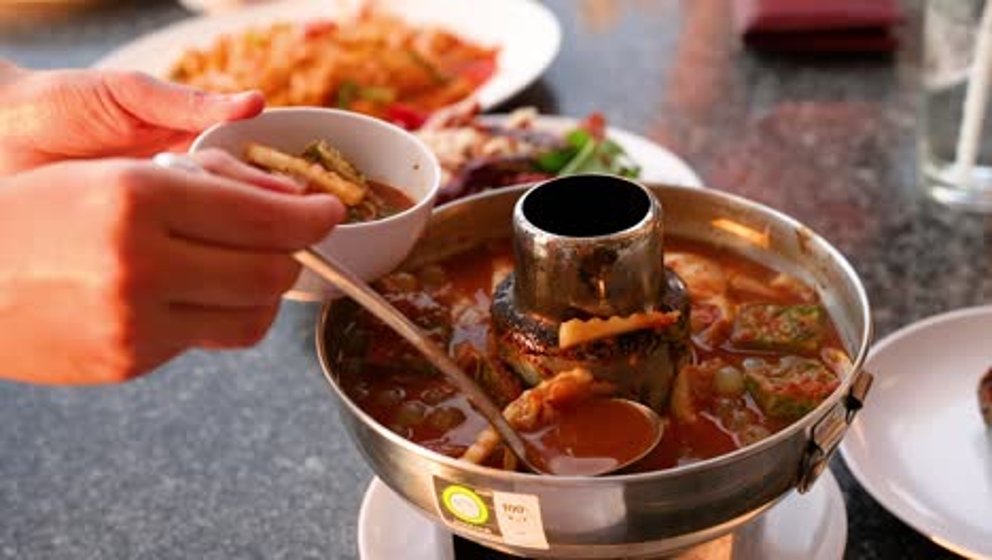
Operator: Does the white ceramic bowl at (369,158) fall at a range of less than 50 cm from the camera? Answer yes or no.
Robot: no
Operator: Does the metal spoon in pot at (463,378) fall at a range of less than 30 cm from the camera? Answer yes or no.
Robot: no
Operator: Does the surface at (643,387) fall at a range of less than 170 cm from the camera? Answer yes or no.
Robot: yes
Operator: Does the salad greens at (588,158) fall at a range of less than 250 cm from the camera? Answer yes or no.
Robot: yes
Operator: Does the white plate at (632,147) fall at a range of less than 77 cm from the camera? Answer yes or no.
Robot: no
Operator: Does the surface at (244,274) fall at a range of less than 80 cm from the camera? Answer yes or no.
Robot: yes
